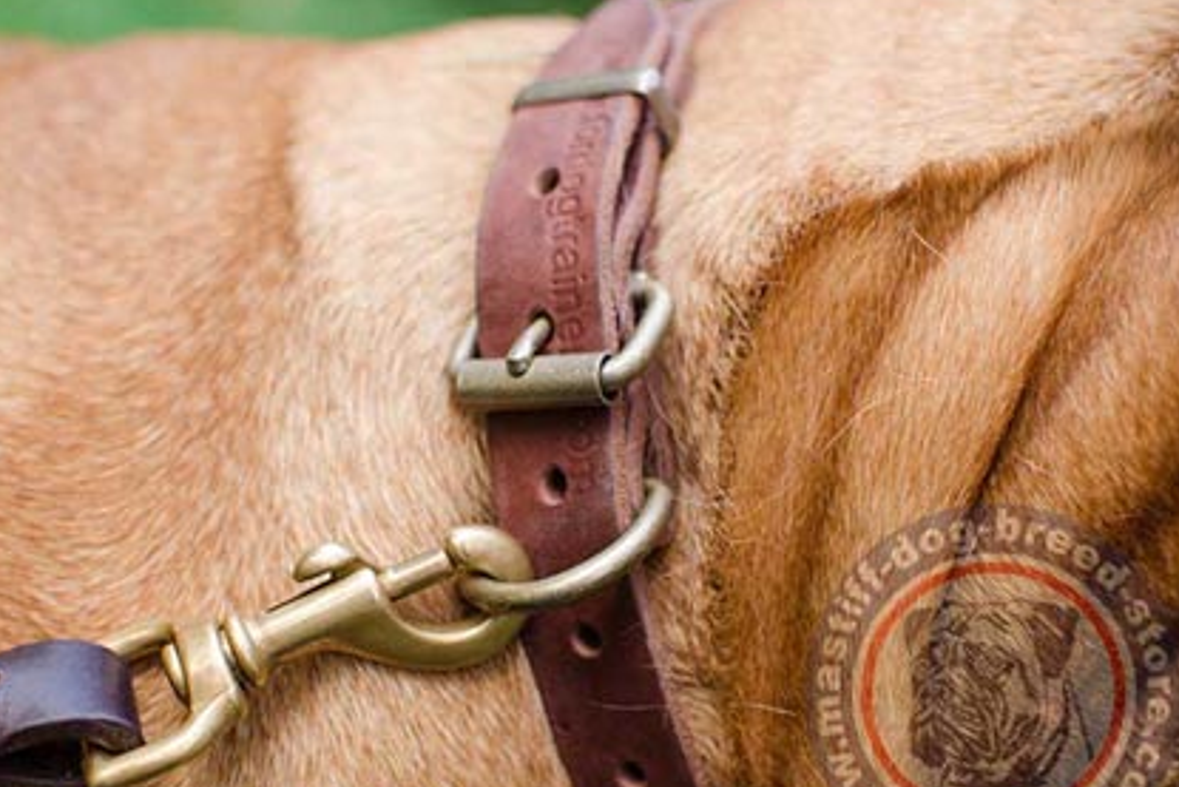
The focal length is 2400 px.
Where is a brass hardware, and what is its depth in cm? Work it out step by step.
Location: (302, 634)
Endpoints: (86, 754), (524, 555)
Apparent size = √((524 - 86)² + (754 - 555)²) = 481 px
Actual size ≈ 11.0 cm
Distance from the camera = focal length × actual size / apparent size = 2400 × 11.0 / 481 = 54.9 cm
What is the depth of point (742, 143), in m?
0.594
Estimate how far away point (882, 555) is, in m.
0.552
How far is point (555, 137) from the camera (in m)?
0.591
